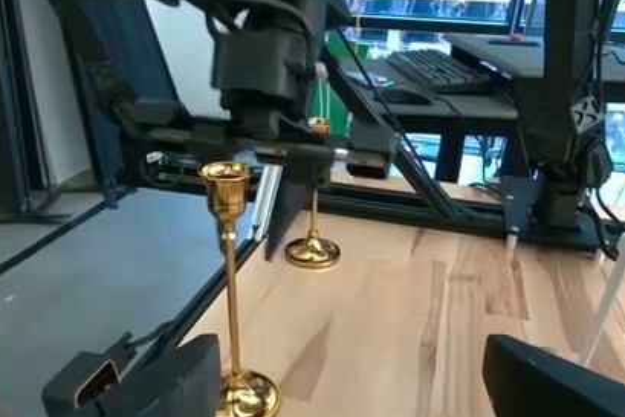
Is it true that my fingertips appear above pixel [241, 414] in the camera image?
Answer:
Yes.
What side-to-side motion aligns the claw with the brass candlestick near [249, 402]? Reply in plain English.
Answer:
Approximately 6.1 centimeters to the left.
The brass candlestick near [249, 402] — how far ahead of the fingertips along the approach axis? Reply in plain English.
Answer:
It's 22.5 centimeters.
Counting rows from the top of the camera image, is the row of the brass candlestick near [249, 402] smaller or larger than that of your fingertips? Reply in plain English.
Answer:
The row number is larger for the brass candlestick near [249, 402].
